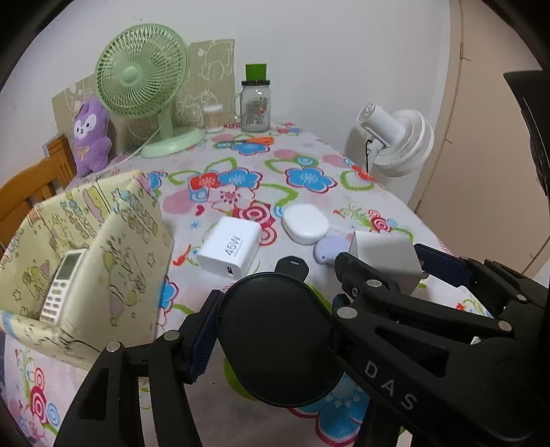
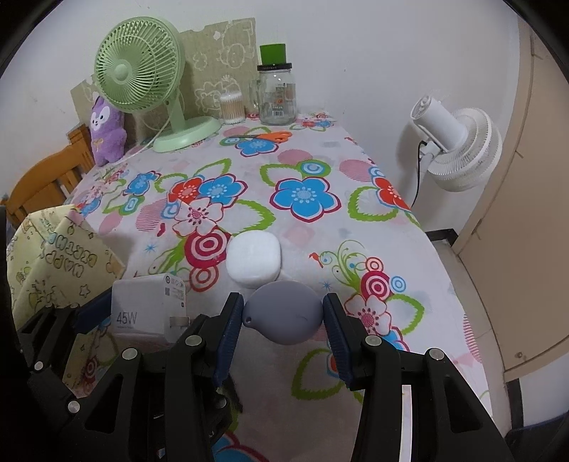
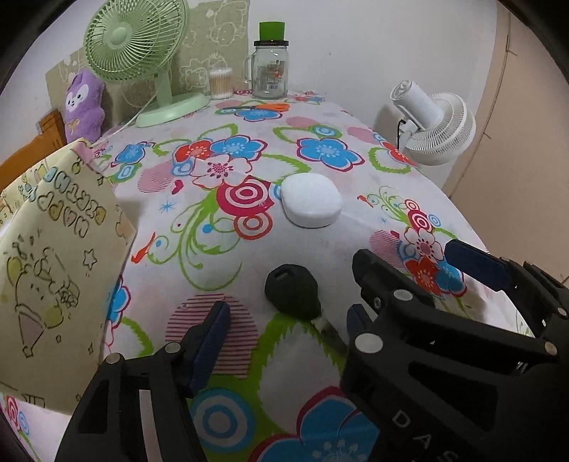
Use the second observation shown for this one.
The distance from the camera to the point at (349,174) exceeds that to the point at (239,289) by 0.10 metres.
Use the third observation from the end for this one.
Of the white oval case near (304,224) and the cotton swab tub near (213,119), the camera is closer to the white oval case.
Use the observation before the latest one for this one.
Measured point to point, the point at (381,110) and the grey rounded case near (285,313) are 0.67 metres apart.
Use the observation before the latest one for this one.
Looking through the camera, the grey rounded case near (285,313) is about 0.11 metres away.
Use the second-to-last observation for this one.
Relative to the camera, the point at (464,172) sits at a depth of 0.38 metres.
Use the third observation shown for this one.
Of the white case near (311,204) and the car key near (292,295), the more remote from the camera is the white case.
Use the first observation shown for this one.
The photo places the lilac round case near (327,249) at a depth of 0.21 metres.
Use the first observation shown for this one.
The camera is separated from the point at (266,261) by 0.21 metres.
